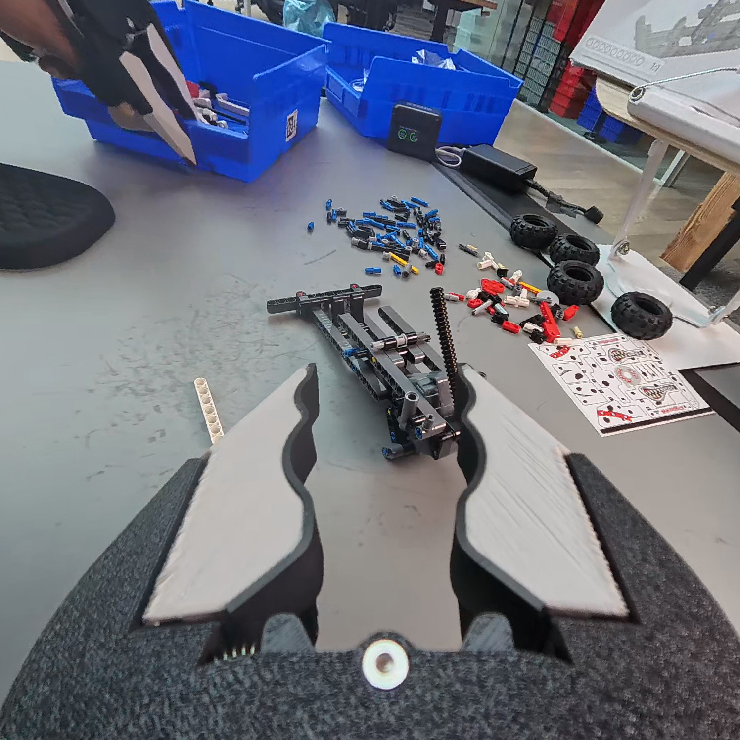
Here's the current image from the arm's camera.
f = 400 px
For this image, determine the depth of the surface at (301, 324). 32.9 cm.
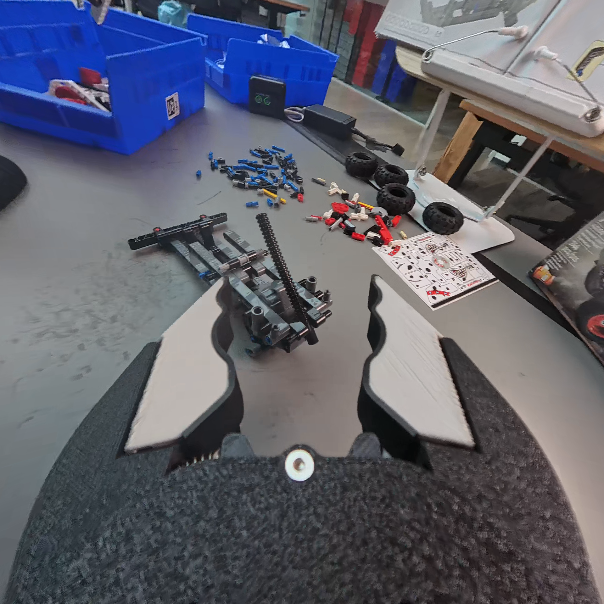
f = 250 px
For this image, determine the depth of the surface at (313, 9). 424.8 cm.
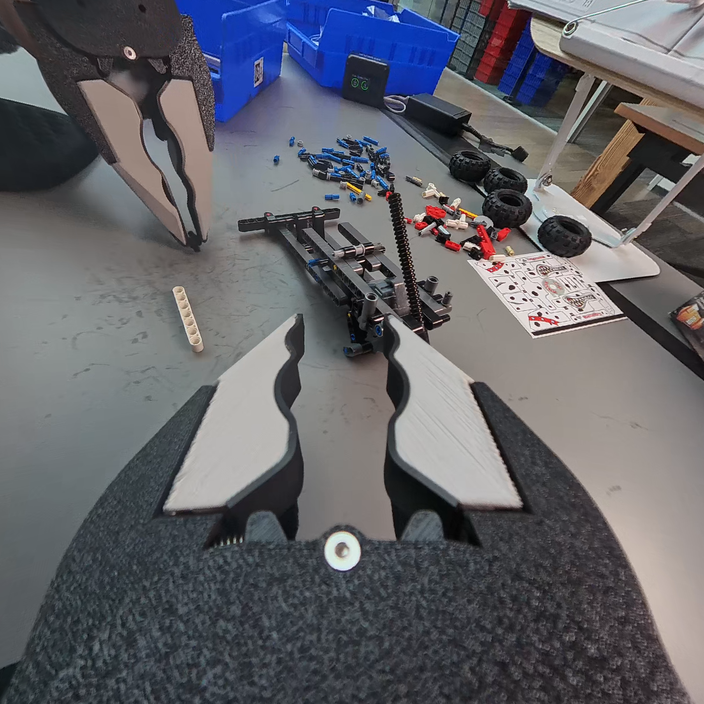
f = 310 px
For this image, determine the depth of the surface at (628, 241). 39.4 cm.
